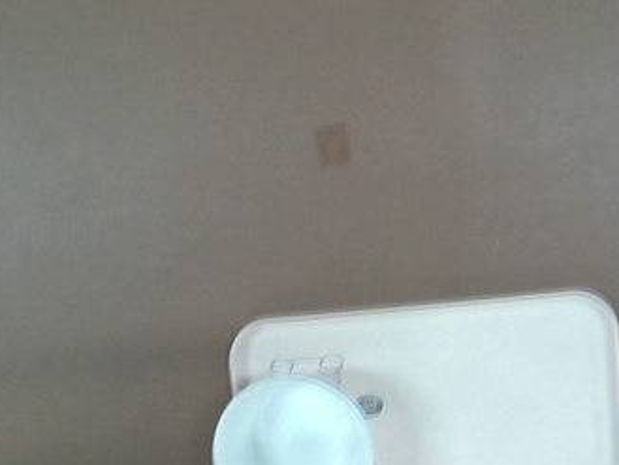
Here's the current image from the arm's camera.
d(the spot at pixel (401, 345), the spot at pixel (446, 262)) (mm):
74
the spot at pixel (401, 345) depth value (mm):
566
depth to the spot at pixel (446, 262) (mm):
560
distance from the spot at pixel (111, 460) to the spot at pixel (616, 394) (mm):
414
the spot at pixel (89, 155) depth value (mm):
608
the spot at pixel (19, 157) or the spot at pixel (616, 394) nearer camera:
spot at pixel (616, 394)
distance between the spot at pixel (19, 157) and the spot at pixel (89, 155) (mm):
57
